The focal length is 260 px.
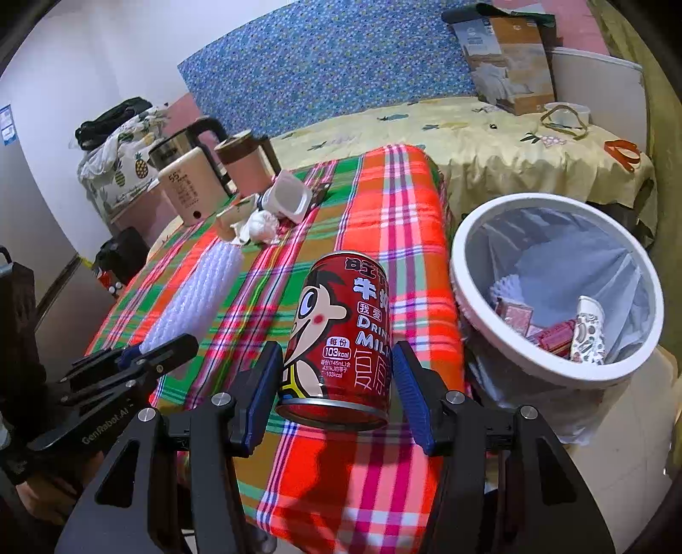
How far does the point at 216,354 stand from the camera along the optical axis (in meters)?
0.226

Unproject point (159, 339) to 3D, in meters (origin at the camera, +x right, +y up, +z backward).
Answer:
(-0.122, -0.040, -0.152)

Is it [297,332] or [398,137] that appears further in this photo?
[398,137]

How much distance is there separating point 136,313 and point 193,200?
289 mm

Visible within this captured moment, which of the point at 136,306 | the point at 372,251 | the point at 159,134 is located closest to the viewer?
the point at 372,251

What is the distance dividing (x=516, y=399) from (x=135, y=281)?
645mm

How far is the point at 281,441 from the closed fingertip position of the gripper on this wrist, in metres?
0.080

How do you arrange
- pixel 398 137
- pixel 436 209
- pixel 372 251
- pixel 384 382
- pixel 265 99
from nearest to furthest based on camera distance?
pixel 384 382
pixel 372 251
pixel 436 209
pixel 398 137
pixel 265 99

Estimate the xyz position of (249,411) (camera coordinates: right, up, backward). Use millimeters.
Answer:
(-27, -41, -74)

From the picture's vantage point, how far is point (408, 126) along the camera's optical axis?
873mm

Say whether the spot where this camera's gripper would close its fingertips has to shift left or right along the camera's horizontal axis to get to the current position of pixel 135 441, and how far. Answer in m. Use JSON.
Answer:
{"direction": "left", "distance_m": 0.061}

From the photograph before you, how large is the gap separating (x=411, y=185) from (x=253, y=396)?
0.336 meters

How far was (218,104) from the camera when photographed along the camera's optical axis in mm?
1248

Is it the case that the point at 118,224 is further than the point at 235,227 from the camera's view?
Yes

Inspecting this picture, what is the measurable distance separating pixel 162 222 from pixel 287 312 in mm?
1233

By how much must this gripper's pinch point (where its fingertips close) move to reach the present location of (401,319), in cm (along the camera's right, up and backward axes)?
(5.1, 0.9, -6.3)

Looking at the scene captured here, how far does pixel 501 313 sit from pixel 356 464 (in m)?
0.225

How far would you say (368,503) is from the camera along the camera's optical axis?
0.347 feet

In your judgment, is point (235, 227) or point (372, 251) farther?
point (235, 227)

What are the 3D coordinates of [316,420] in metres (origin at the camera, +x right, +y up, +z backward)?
(-0.007, -0.061, -0.104)

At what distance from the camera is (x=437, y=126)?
779 millimetres

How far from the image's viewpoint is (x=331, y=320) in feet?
0.363

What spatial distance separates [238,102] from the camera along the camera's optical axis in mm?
1243

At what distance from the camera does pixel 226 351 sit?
224 mm

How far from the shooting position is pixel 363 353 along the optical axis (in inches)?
4.10

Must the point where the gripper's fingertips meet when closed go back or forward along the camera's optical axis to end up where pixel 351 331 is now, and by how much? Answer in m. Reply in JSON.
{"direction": "back", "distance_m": 0.021}

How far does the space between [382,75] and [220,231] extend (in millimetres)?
1363
